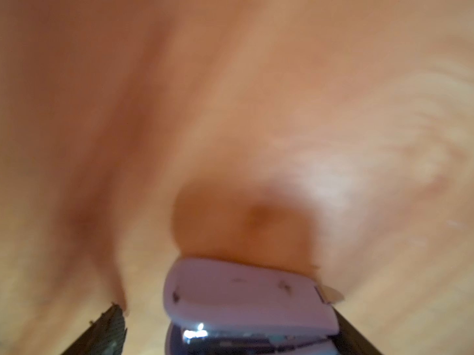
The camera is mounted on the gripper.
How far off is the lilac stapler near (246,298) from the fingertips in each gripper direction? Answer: 0.4in right; 0.8in up; 0.4in back.
